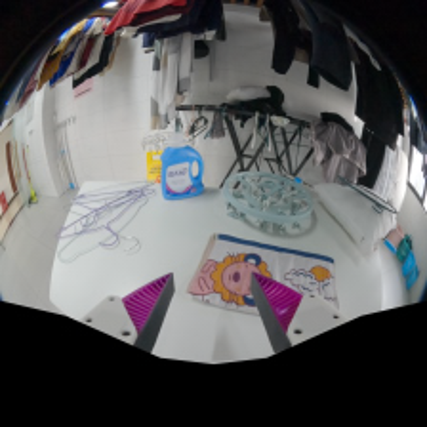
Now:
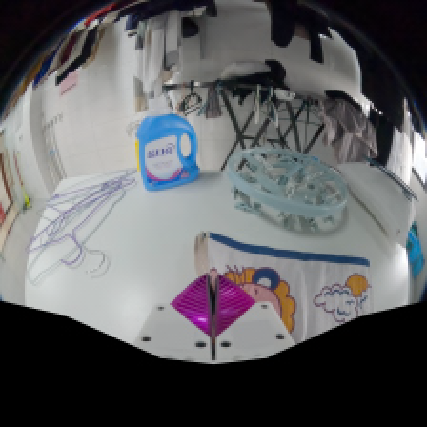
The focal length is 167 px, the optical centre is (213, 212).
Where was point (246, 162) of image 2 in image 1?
[240, 184]
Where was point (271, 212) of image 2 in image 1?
[251, 219]
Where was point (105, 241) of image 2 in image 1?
[136, 232]
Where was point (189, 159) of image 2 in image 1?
[197, 179]
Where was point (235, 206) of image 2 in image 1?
[227, 214]
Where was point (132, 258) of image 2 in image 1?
[158, 243]
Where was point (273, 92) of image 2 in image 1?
[269, 119]
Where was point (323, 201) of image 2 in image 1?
[294, 213]
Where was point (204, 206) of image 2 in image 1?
[207, 213]
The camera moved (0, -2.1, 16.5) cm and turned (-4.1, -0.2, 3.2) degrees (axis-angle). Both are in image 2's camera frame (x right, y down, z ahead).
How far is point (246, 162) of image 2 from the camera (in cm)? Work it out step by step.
Match in image 1: (240, 184)
Lens distortion: small
Corrected for the turn = (240, 184) rotated by (4.1, 0.2, -3.2) degrees = (239, 170)
Parallax in y = 170 − 162 = 8 px, too small to triangulate
Depth ≈ 44.4 cm
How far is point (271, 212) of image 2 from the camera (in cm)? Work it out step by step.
Match in image 1: (251, 219)
Lens distortion: small
Corrected for the turn = (251, 219) rotated by (4.1, 0.2, -3.2) degrees = (252, 205)
Parallax in x = 252 − 271 = -19 px
Pixels from centre = 252 − 213 = 39 px
Depth = (focal length × move right − pixels from centre × move ahead) / parallax = (167 × 0 − 39 × 16.5) / (-19) = (0 − 643.5) / (-19) = -643.5 / (-19) = 33.9 cm
